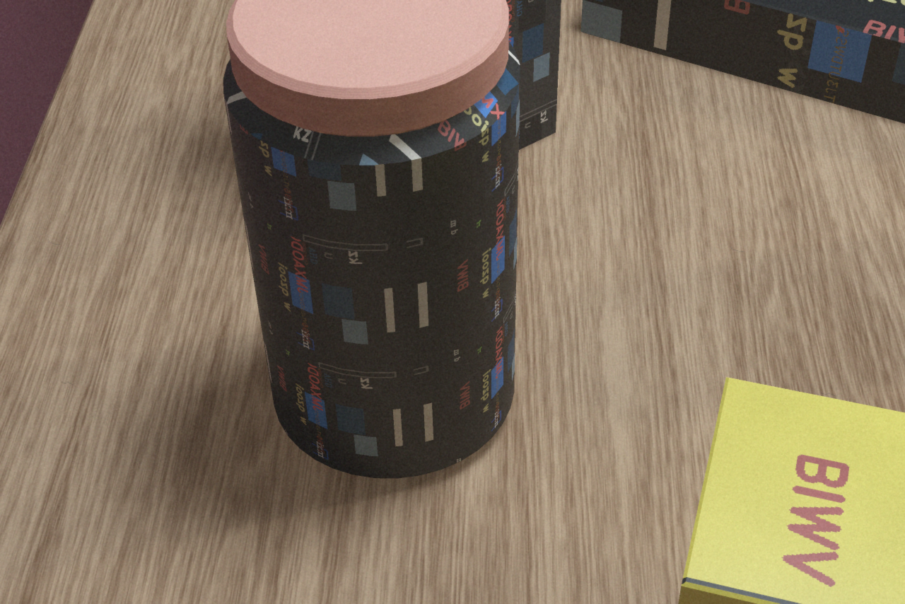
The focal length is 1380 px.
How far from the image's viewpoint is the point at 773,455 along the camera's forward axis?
0.323m

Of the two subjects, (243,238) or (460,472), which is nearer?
(460,472)

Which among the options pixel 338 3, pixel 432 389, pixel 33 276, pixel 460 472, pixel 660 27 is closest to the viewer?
pixel 338 3

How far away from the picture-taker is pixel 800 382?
0.473 metres

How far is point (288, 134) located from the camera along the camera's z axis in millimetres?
355

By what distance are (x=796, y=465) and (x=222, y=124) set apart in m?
0.337

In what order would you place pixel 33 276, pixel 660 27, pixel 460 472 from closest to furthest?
1. pixel 460 472
2. pixel 33 276
3. pixel 660 27

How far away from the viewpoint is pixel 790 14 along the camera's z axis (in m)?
0.569

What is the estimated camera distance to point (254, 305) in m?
0.505

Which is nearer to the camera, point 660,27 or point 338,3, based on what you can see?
point 338,3

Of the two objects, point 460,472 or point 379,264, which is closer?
point 379,264

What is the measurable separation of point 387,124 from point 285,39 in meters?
0.037

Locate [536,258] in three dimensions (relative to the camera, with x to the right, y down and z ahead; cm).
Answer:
(3.2, -1.6, 52.0)

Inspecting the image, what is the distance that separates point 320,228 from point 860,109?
0.993ft

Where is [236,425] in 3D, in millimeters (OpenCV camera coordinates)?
(-72, 41, 463)

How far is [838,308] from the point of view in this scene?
498mm

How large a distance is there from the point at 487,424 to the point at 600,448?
40 millimetres

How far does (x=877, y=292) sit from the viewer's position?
0.504 metres

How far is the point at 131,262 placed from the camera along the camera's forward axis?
0.523 metres

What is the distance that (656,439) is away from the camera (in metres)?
0.456

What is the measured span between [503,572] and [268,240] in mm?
124

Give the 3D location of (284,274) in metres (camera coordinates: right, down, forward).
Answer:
(-0.047, -0.008, 0.390)

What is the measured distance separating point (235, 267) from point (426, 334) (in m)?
0.145
